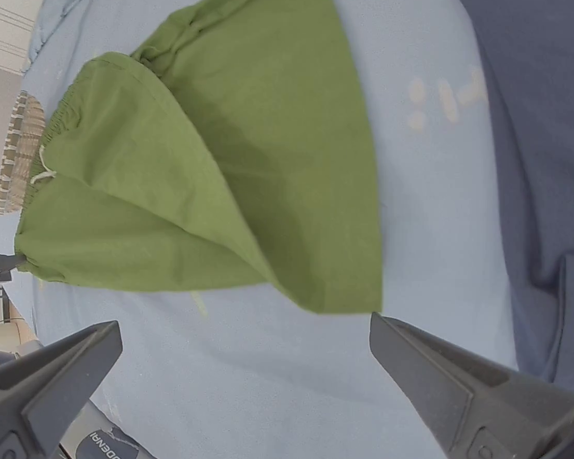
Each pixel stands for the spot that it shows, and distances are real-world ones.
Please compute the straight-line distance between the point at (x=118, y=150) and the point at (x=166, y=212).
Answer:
8.8 centimeters
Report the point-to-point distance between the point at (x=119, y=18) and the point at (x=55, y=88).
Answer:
29.9 centimeters
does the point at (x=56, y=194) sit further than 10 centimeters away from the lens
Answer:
yes
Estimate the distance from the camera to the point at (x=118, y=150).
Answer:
21.2 centimeters
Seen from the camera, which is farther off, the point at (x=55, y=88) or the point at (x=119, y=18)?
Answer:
the point at (x=55, y=88)
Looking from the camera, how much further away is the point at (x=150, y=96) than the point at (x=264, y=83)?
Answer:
3.1 centimeters
